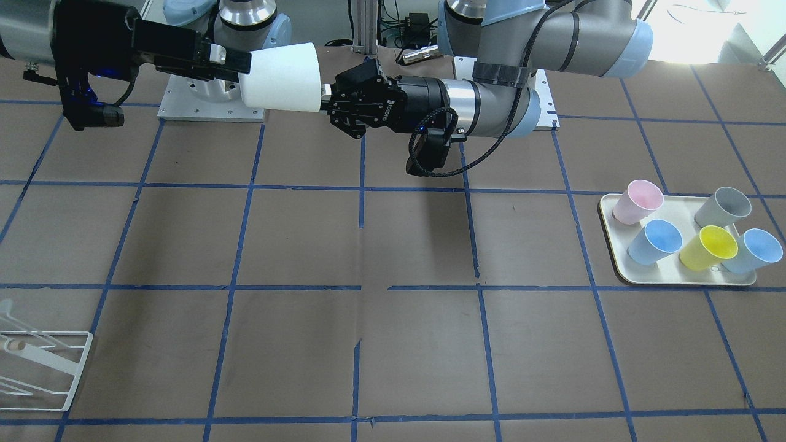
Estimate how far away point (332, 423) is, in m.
0.725
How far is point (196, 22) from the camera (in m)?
0.896
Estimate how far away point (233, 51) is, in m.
0.428
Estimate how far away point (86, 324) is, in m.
0.791
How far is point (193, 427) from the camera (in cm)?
71.4
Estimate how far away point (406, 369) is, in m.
0.778
